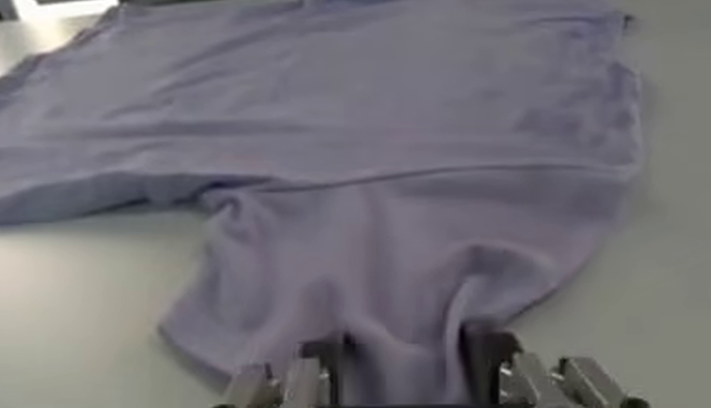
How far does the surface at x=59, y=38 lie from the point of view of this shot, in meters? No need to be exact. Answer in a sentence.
Along the camera's viewing axis, the surface at x=59, y=38 is 0.72 m out.
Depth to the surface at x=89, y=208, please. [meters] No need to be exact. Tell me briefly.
The surface at x=89, y=208 is at a depth of 0.37 m.
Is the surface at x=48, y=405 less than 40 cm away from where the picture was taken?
Yes.
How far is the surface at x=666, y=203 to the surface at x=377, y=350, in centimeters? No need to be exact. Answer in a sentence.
A straight line from the surface at x=666, y=203 to the surface at x=377, y=350 would be 16 cm long.
